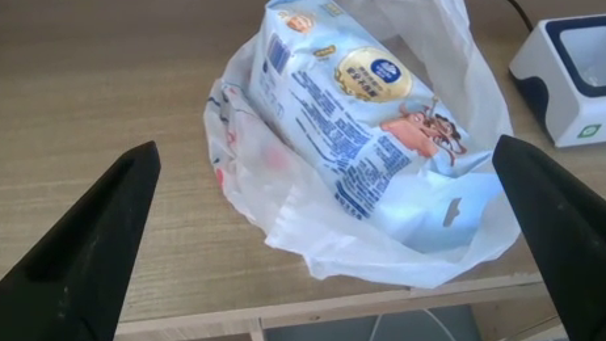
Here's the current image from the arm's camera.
By my estimate, the spot at pixel (314, 118) is 32.7 cm from the camera.
The straight-line distance between the spot at pixel (221, 285) and the spot at pixel (314, 118) is 14.6 cm.
Measured from the camera, the spot at pixel (221, 285) is 33.0 cm away.
The distance from the camera to the spot at pixel (215, 261) is 33.9 cm.
The range from the camera to the spot at pixel (491, 83) is 34.4 cm.
Between the spot at pixel (99, 197) and the spot at pixel (72, 181), the distance is 30.9 cm.
Of the spot at pixel (99, 197) and the spot at pixel (72, 181), the one in front from the camera's view is the spot at pixel (99, 197).
The z-distance from the camera to the spot at pixel (232, 262) is 34.0 cm.
